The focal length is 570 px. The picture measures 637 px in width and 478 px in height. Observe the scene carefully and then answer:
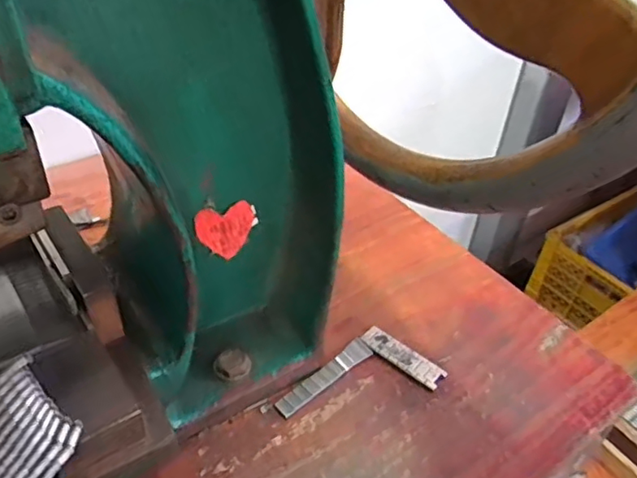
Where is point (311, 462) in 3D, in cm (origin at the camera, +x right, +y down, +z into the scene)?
(-0.4, 14.0, 36.1)

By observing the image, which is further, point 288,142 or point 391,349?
point 391,349

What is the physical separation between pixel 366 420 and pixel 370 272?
0.489 ft

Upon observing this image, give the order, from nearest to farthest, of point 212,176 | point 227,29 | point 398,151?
point 227,29, point 212,176, point 398,151

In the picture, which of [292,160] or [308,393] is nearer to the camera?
[292,160]

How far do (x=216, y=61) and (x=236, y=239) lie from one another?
119 mm

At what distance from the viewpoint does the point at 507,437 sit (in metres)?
0.380

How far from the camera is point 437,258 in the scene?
522 millimetres

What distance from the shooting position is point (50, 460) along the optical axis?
233 millimetres

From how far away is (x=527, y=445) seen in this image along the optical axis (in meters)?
0.377

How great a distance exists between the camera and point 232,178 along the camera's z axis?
34.6 cm

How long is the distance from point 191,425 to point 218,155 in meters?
0.170

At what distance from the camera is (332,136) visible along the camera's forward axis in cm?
31.4

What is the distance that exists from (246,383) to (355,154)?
0.171 meters

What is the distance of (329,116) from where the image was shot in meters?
0.306

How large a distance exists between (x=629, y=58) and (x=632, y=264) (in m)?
1.137

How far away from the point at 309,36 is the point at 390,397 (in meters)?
0.248

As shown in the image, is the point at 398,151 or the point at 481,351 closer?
the point at 398,151

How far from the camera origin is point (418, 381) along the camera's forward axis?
1.344ft

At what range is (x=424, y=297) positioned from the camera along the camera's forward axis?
0.481m

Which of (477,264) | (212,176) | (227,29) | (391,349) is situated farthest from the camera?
(477,264)

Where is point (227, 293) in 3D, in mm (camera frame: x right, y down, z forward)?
(-65, 39, 412)

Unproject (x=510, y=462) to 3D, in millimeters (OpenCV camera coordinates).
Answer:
(123, 143, 367)
